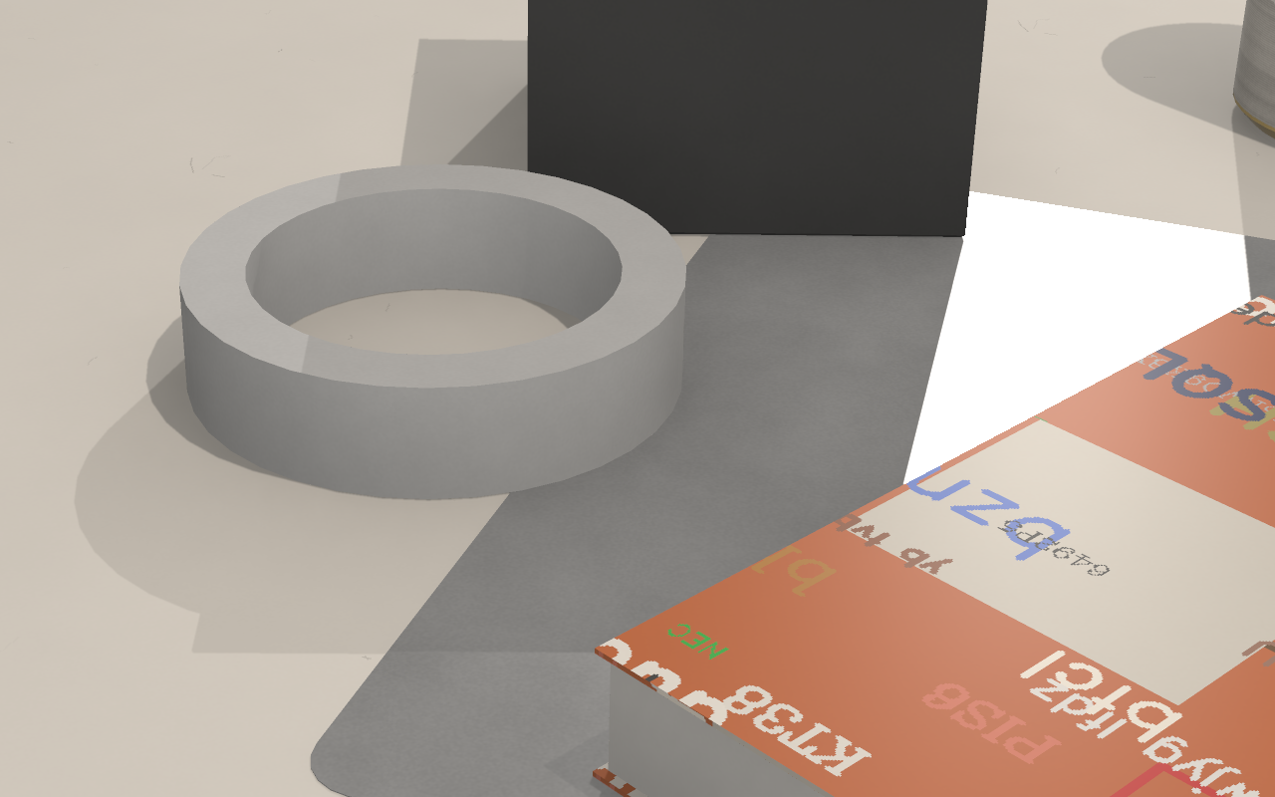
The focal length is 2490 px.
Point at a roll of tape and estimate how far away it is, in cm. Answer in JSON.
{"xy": [433, 400], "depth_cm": 46.1}
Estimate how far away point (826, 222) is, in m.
0.574
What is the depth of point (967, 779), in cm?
35.9
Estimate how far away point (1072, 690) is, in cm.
37.9
